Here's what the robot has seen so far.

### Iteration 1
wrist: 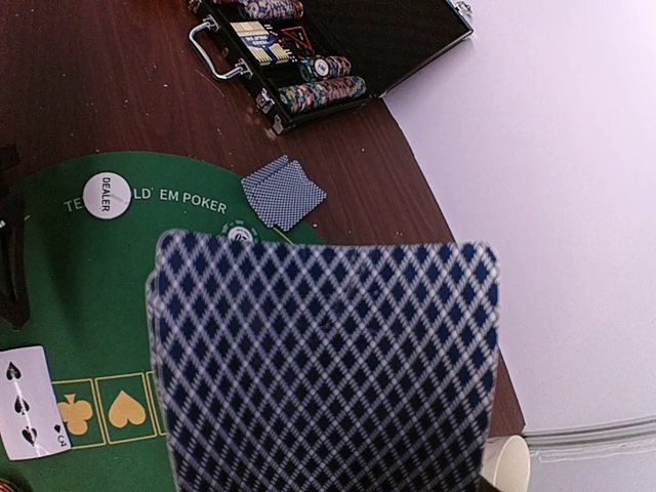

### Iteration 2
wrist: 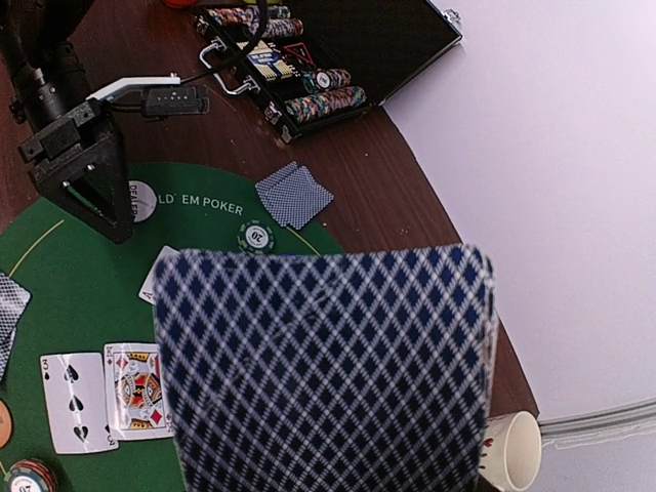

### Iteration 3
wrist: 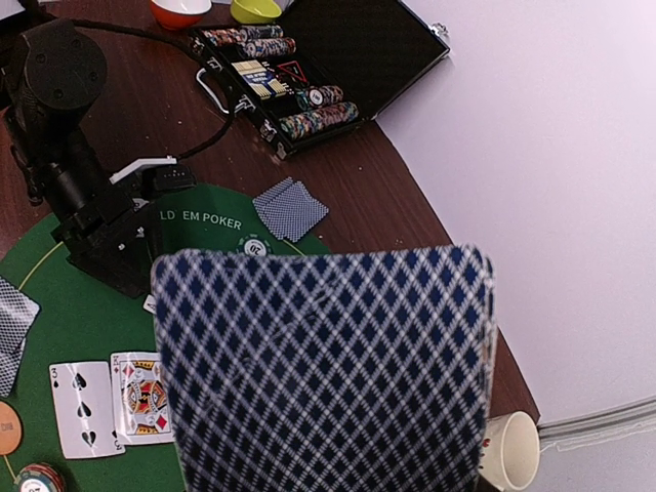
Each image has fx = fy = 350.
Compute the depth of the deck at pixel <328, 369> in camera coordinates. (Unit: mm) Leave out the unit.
51
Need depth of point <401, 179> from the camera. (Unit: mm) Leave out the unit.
641
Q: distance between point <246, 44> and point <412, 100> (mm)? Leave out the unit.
333
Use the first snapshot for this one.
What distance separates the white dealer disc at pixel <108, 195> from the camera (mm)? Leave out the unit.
274
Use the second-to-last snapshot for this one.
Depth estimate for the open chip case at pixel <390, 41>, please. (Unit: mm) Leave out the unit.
538
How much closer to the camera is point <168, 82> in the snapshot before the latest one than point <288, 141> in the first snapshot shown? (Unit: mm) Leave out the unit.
217
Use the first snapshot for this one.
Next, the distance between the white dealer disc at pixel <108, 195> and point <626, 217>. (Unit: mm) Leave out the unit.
661
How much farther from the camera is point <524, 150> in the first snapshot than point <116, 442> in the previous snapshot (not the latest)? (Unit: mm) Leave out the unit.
267
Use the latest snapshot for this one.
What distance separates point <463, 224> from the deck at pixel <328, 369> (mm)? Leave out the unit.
631
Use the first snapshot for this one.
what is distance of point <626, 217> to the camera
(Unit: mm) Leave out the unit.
392
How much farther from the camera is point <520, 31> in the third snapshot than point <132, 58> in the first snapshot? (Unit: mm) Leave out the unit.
118
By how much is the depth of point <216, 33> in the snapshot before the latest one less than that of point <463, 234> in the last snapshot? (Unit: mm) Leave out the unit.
187
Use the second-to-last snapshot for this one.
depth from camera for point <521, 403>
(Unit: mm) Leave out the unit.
546
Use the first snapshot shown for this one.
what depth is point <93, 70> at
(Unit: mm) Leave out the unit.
297
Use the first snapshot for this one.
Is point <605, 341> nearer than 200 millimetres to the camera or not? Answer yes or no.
No.
